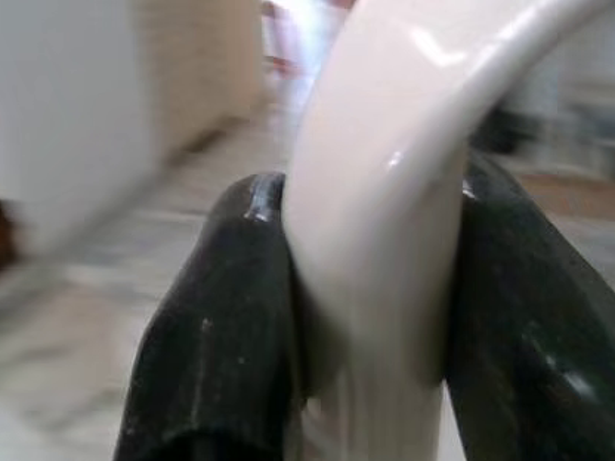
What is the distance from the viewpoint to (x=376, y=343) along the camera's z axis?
73 millimetres

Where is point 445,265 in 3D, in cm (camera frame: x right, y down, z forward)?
(1.5, 0.4, 6.7)

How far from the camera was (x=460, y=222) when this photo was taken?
67 mm

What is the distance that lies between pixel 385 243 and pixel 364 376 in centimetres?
2.2

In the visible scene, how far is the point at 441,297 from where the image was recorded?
7.0 centimetres

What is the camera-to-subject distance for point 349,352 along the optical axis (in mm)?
75

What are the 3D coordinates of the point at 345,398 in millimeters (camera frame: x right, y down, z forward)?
(5, 22, 80)

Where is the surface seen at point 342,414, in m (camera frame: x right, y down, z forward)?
(0.004, 0.024, 0.082)

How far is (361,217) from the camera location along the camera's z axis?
60 millimetres

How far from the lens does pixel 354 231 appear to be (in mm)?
61

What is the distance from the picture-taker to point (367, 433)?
0.275ft

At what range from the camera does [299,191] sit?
2.61 inches

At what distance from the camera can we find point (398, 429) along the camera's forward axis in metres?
0.084
